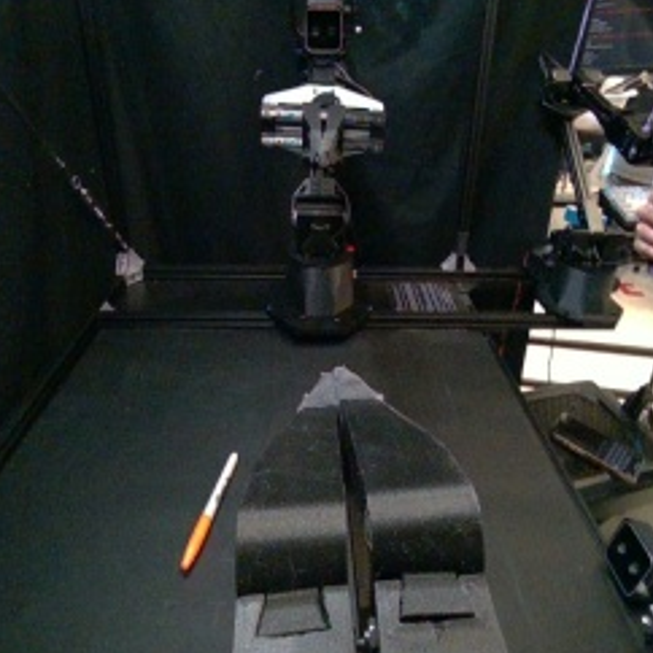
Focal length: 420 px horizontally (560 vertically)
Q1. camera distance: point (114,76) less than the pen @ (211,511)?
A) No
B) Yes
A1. A

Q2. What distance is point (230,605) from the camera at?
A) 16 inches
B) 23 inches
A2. A

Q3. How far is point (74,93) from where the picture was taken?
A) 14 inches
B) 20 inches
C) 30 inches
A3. C

